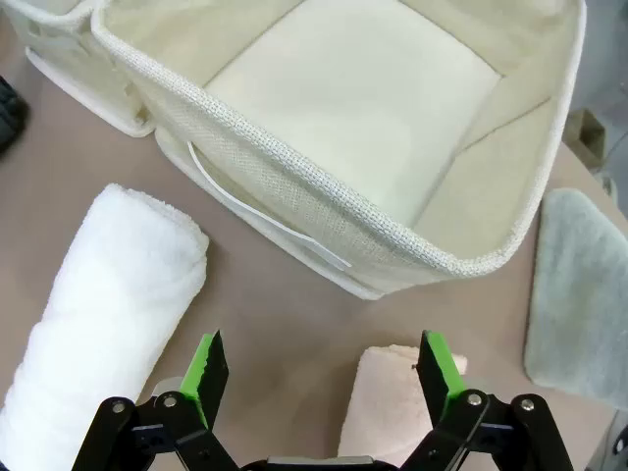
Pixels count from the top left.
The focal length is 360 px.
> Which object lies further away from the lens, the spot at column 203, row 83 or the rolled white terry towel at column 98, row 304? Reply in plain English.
Between the spot at column 203, row 83 and the rolled white terry towel at column 98, row 304, the one lying at greater depth is the spot at column 203, row 83.
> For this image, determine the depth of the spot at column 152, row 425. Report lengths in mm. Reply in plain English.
Relative to the camera, the spot at column 152, row 425 sits at a depth of 85 millimetres.
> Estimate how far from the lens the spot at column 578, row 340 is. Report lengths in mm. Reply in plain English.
The range from the camera to the spot at column 578, row 340 is 213 millimetres.
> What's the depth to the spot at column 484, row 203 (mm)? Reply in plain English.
From the lens, the spot at column 484, row 203 is about 168 millimetres away.
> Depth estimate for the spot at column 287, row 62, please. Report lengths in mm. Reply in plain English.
The z-distance from the camera to the spot at column 287, row 62 is 277 millimetres.
